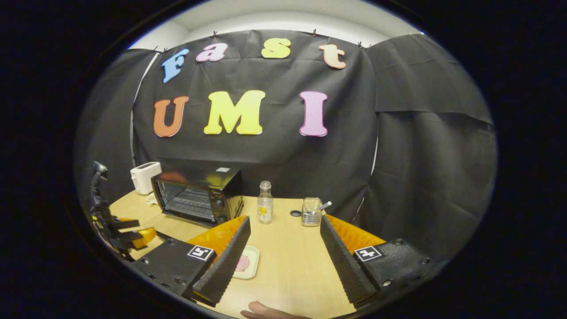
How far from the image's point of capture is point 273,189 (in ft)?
2.764

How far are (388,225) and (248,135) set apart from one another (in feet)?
3.375

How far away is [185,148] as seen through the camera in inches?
29.06

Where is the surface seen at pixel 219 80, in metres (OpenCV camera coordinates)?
(-0.401, -0.582, 0.681)

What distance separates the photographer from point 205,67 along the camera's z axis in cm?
63.4

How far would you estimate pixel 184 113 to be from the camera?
689mm

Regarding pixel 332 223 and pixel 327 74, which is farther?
pixel 327 74

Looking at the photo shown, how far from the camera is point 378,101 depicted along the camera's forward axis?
70.5cm

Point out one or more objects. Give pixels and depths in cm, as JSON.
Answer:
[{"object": "bottle", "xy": [265, 203], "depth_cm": 49.9}, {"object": "counter", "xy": [288, 266], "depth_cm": 30.8}, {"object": "plate", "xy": [251, 265], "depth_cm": 30.3}, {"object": "oven", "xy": [199, 195], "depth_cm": 58.1}]

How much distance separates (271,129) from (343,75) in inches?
24.55

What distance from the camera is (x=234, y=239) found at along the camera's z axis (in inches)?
3.57

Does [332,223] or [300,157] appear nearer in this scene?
[332,223]

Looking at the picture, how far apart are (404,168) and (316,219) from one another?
0.565m

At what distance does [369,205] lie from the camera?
79.9 cm

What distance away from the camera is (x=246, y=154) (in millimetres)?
795

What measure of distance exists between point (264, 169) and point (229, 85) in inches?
24.60

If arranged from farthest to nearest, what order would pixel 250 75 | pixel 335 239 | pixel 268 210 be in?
pixel 250 75, pixel 268 210, pixel 335 239

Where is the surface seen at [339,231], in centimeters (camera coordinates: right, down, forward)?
(4.8, 6.9, 10.5)
